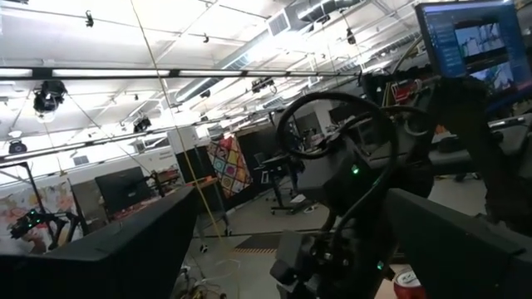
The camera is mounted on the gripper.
In gripper-forward terms, how far away is the red cola can from the tips (metres)? -> 0.216
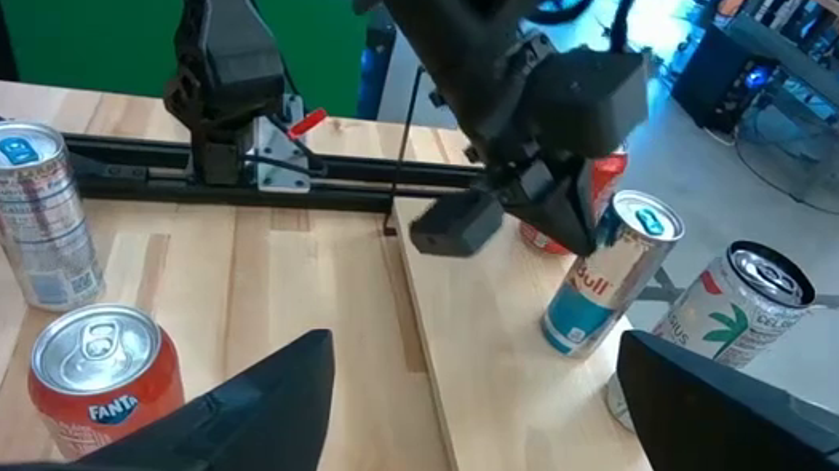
In gripper-forward terms, how far away is the red can seen at x=104, y=376 from the tips (metres)? -> 0.114
